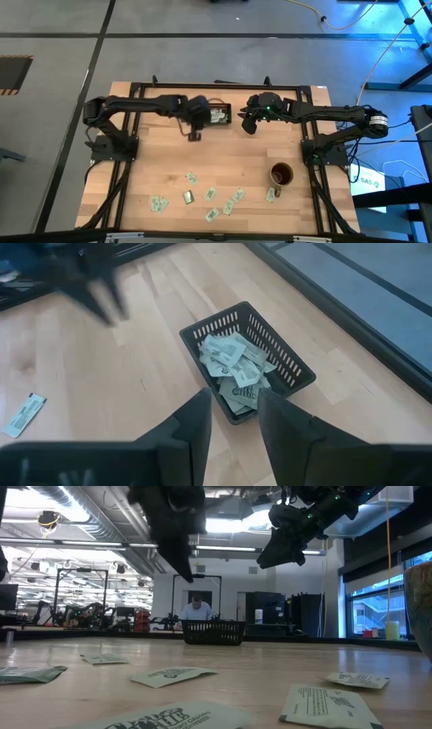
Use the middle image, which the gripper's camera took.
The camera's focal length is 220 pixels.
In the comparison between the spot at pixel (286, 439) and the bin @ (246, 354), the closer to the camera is the spot at pixel (286, 439).
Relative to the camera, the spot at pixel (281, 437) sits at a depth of 8.0 cm.
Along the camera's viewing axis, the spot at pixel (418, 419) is 26.1 cm out.
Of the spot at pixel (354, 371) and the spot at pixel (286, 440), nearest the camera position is the spot at pixel (286, 440).
